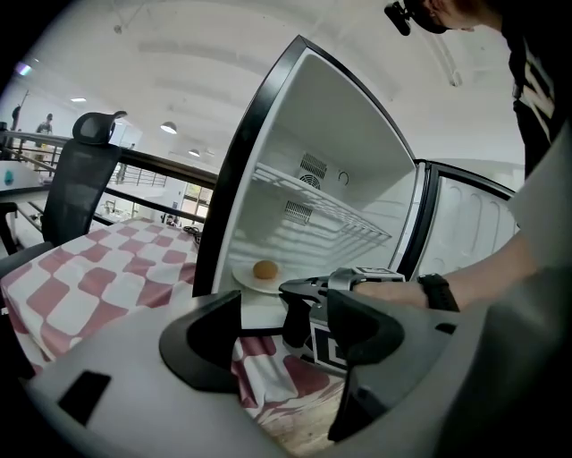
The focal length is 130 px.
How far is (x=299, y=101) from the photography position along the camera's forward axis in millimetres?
206

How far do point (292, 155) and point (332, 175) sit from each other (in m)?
0.150

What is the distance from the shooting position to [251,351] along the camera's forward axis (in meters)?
0.162

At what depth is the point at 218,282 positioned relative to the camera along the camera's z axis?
0.136 metres

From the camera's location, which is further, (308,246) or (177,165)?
(177,165)

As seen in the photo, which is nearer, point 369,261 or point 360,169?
point 369,261

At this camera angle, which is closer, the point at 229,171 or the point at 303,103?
the point at 229,171

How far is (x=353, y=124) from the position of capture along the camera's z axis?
22.3 centimetres

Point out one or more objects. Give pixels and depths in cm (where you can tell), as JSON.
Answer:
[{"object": "red-and-white cloth", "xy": [108, 269]}, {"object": "wire shelf", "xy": [322, 201]}, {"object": "white plate", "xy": [243, 280]}, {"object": "brown egg", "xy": [265, 269], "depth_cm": 28.5}]

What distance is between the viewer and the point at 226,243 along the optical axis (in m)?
0.130

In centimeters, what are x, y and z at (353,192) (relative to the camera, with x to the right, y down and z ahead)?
(23.3, -11.8, 42.3)

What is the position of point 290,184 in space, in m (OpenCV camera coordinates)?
(0.009, -0.061, 0.188)

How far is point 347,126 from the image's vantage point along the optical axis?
9.22 inches

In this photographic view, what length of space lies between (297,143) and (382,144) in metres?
0.215

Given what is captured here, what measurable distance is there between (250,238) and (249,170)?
0.247 m

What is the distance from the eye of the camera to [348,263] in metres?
0.388

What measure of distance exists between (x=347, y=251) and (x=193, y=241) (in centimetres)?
54.8

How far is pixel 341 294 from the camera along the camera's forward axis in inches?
2.90
